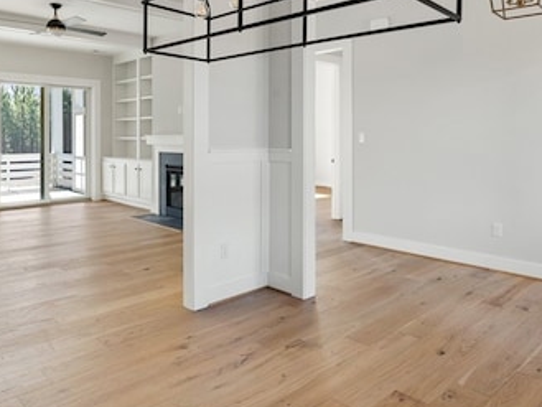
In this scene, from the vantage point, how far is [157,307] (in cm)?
340

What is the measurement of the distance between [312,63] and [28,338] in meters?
2.60

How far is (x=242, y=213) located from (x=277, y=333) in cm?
99

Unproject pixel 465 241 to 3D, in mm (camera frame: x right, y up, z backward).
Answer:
(1848, -350, -4481)

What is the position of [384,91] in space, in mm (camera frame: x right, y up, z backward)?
(1217, 1202, -4953)

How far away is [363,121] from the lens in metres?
5.19

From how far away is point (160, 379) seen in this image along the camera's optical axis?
2395 millimetres

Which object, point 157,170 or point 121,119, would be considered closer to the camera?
point 157,170

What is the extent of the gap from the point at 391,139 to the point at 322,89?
5.10 m

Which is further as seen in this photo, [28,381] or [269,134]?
[269,134]

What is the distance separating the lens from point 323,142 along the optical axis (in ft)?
33.9

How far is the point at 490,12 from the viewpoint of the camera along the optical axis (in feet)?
13.5

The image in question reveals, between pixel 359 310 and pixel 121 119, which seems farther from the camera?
pixel 121 119

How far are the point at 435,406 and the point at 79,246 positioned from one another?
424cm

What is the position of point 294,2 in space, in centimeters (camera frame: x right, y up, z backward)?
(17, 145, -332)

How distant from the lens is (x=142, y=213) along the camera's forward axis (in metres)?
7.61

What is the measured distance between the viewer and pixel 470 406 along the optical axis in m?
2.16

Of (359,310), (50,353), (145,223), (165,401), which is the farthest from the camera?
(145,223)

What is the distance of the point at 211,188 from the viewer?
11.0ft

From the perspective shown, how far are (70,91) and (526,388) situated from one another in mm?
8612

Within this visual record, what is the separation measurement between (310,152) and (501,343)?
1745 mm

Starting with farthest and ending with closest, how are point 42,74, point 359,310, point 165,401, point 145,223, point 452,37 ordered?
point 42,74 → point 145,223 → point 452,37 → point 359,310 → point 165,401

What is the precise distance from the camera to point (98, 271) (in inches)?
169
